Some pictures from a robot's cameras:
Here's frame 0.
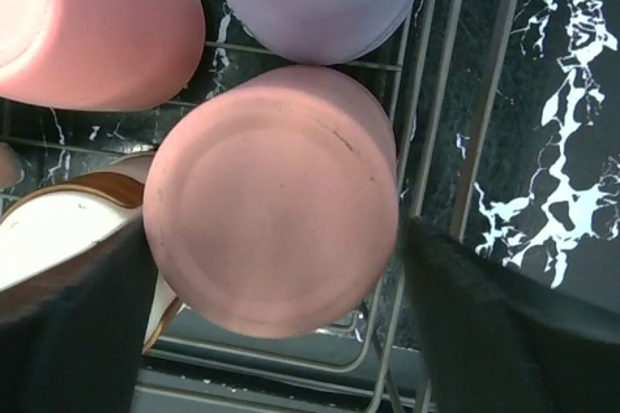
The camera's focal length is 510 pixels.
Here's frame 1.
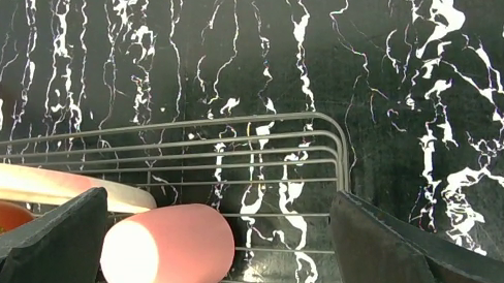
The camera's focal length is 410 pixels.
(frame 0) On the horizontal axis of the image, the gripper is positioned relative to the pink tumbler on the right.
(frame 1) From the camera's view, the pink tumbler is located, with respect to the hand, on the left.
